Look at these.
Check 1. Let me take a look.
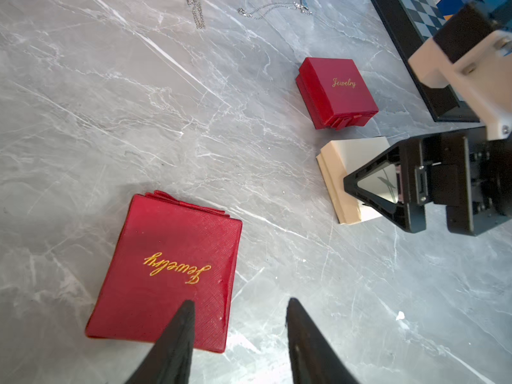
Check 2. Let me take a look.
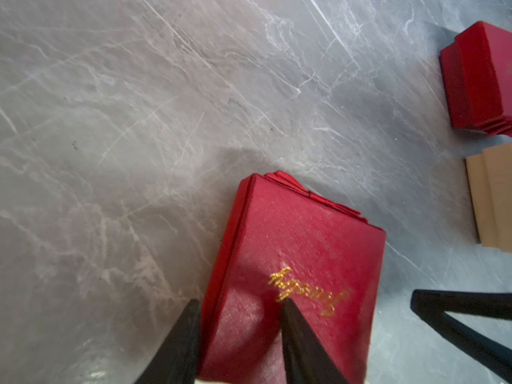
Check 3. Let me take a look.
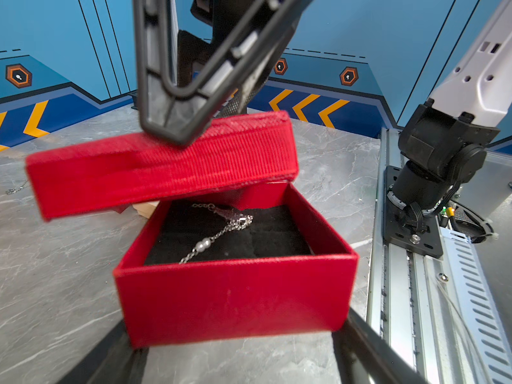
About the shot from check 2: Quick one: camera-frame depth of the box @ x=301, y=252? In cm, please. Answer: 10.3 cm
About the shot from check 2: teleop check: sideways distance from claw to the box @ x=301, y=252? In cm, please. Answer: Right 2.8 cm
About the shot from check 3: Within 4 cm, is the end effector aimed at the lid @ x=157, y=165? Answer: No
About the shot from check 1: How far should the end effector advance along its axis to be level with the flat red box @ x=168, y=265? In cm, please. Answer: 4.9 cm
